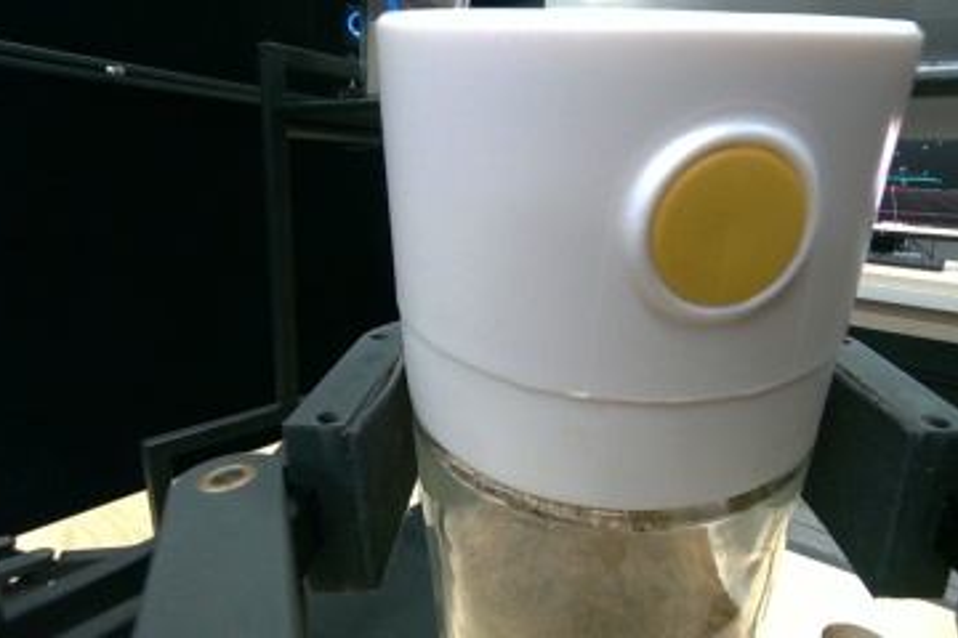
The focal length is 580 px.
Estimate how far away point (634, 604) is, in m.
0.071
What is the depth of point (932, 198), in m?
1.697
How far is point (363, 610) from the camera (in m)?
0.287
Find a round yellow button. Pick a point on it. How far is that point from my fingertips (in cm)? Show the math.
Where the fingertips would meet: at (593, 353), depth ≈ 11.2 cm
Round yellow button: at (730, 208), depth ≈ 5.3 cm
Ahead = object depth - fingertip depth = 5.3 - 11.2 = -5.9 cm
Right of the fingertips ≈ 0.8 cm
Down from the fingertips ≈ -1.7 cm
Straight-line distance = sqrt(ahead^2 + right^2 + down^2) = sqrt((-5.9)^2 + 0.8^2 + (-1.7)^2) = 6.2 cm
